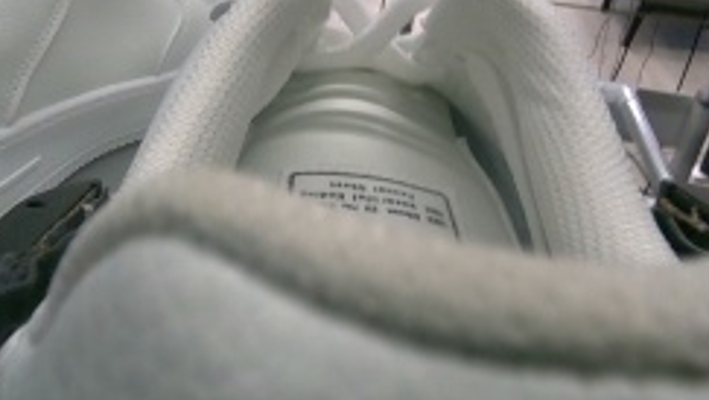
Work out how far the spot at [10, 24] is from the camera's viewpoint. 18.8 cm.
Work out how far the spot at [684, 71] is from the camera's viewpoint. 179.2 cm.
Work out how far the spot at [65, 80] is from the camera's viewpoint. 21.7 cm.
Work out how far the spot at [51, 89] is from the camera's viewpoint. 21.1 cm.
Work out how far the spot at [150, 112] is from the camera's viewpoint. 26.8 cm.
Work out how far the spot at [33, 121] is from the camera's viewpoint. 20.6 cm.
